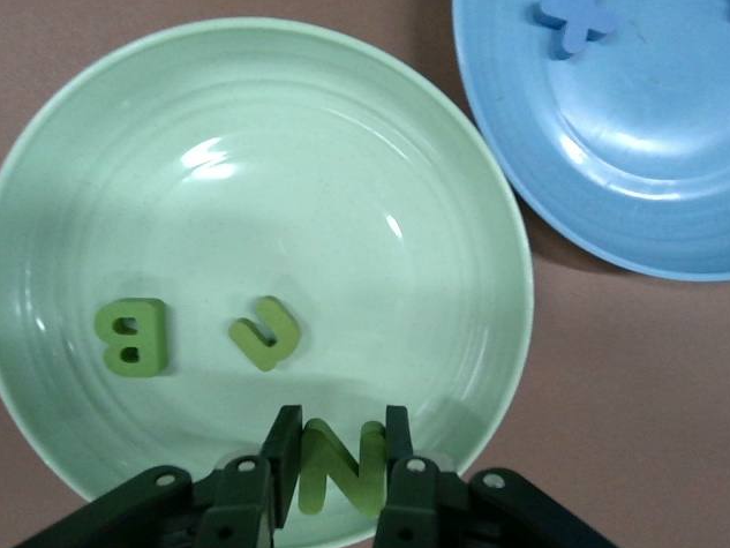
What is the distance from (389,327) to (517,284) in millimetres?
54

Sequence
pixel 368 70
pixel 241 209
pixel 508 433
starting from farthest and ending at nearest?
1. pixel 508 433
2. pixel 241 209
3. pixel 368 70

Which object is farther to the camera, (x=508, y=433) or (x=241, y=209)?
(x=508, y=433)

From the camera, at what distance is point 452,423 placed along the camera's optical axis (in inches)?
7.15

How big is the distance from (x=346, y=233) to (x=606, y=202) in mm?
105

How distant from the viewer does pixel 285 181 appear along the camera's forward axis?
0.177m

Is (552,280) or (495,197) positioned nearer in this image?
(495,197)

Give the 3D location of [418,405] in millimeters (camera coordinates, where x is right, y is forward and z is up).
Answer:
(23, 189, -56)

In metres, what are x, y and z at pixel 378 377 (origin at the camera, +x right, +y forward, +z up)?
(0.006, 0.188, -0.044)

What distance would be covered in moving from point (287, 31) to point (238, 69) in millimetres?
25

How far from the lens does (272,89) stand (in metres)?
0.168

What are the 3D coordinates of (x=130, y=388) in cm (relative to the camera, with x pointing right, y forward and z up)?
(-9.7, 18.4, -4.7)

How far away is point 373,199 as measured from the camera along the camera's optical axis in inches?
7.03

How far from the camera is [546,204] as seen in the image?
160 millimetres

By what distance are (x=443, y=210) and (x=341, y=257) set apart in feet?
0.146

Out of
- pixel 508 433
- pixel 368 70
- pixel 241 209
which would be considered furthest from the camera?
pixel 508 433

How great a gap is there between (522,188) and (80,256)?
0.170 m

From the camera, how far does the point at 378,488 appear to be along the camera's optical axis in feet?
0.480

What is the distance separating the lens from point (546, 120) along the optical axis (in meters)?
0.176

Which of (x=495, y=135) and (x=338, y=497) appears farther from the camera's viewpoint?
(x=338, y=497)

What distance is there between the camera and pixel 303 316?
0.184 m

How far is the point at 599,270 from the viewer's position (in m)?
0.190

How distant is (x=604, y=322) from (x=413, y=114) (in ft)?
0.400
